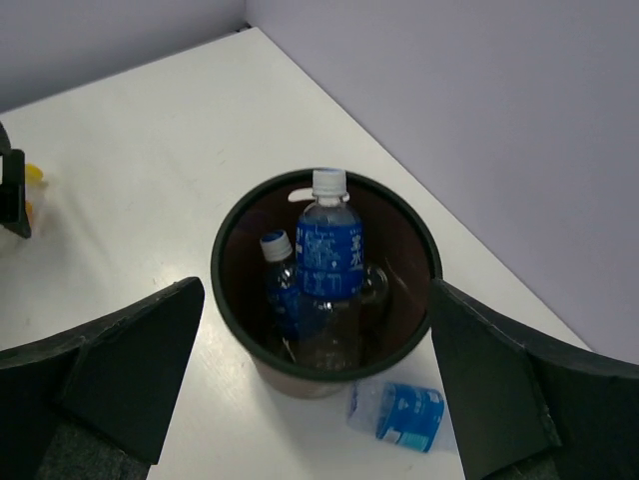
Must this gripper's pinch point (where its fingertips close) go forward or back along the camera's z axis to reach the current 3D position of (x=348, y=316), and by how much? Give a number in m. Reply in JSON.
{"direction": "forward", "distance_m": 0.230}

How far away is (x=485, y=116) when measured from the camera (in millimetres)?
531

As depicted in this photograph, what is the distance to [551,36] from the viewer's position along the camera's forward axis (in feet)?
1.371

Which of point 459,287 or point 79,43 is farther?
point 79,43

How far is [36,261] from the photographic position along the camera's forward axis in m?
0.552

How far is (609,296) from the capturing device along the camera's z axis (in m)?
0.516

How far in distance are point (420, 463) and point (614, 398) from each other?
506 mm

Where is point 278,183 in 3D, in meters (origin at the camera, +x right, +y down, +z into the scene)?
(-0.047, -0.050, 0.368)

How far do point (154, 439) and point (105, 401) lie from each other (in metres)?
0.032

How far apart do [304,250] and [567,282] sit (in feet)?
1.380

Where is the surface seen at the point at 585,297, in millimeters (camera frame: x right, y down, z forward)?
(362, 85, 546)

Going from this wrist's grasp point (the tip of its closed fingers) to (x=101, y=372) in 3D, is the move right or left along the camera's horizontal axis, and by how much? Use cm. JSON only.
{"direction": "left", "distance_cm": 4.4}

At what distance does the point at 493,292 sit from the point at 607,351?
0.569ft

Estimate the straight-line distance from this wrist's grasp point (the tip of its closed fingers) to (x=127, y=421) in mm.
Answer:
74

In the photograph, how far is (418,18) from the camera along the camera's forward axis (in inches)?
21.22

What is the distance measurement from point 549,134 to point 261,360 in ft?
1.399

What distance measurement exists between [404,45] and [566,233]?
35.3 centimetres

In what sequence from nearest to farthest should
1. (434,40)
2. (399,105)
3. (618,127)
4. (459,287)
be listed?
(618,127)
(434,40)
(459,287)
(399,105)

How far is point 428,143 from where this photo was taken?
64.2cm

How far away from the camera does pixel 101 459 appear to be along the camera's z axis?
0.280 ft

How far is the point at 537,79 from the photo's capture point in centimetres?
45.1

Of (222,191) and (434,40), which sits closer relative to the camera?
(434,40)

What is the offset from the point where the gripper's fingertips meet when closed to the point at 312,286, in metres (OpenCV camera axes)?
(-0.009, 0.026, 0.212)

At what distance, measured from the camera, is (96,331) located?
0.299ft

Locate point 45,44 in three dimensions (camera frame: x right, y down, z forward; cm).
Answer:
(-49.7, -33.8, 68.1)

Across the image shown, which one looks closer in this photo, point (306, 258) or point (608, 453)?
point (608, 453)

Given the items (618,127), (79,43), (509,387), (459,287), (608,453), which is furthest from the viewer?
(79,43)
